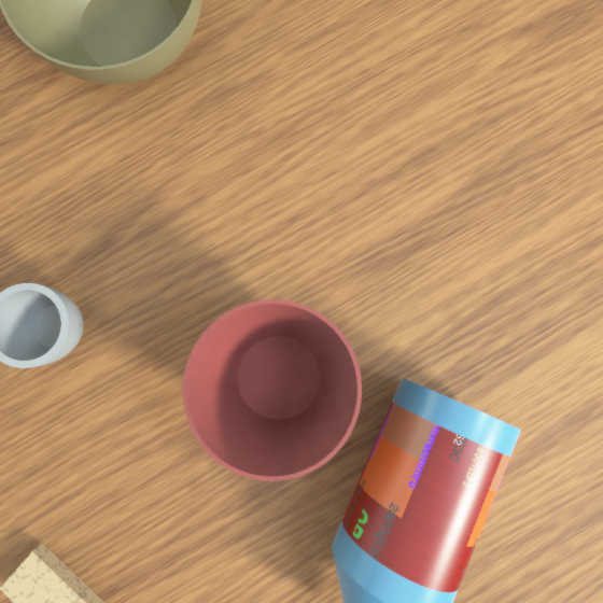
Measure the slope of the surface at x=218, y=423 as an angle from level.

approximately 77°

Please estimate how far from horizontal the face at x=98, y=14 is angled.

approximately 0°

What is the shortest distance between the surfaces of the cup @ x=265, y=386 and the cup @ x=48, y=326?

approximately 85 millimetres

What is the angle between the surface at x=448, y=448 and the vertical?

approximately 76°

